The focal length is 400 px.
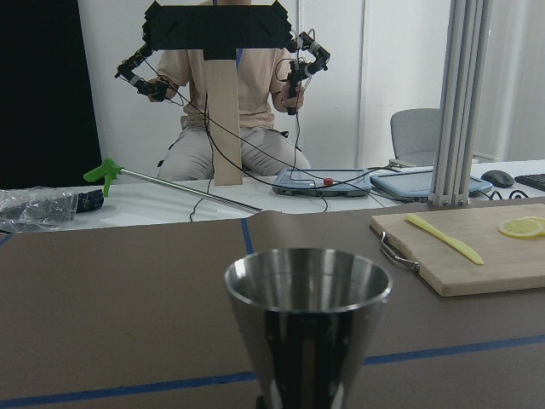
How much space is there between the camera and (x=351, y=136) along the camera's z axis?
2.73 metres

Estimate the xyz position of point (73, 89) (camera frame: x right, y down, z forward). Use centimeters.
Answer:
(-112.5, -66.4, 223.1)

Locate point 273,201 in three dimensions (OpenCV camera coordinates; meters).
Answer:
(0.002, -0.015, 1.149)

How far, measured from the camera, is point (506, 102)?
2436 millimetres

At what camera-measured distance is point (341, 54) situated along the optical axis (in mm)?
2542

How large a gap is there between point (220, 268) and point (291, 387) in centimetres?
36.5

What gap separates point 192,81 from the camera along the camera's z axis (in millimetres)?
1750

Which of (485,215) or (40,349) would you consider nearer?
(40,349)

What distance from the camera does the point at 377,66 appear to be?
2602 millimetres

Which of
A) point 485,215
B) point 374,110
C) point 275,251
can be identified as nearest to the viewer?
point 275,251

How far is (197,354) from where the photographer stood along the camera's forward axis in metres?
0.38

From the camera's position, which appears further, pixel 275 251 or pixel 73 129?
pixel 73 129

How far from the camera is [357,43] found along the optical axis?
2.54 m

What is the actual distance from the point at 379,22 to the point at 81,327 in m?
2.61

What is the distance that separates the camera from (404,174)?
1295 mm

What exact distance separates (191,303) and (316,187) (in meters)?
0.76

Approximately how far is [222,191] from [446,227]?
76.9 centimetres

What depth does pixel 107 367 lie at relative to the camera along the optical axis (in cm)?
36.9

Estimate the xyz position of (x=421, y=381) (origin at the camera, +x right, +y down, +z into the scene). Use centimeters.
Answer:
(12.8, 15.1, 34.2)

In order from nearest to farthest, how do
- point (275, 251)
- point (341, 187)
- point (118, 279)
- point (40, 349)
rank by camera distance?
point (275, 251) → point (40, 349) → point (118, 279) → point (341, 187)

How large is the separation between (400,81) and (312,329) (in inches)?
109.09

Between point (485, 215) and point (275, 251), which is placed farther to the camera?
point (485, 215)

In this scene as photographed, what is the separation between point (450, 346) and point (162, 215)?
2.733ft
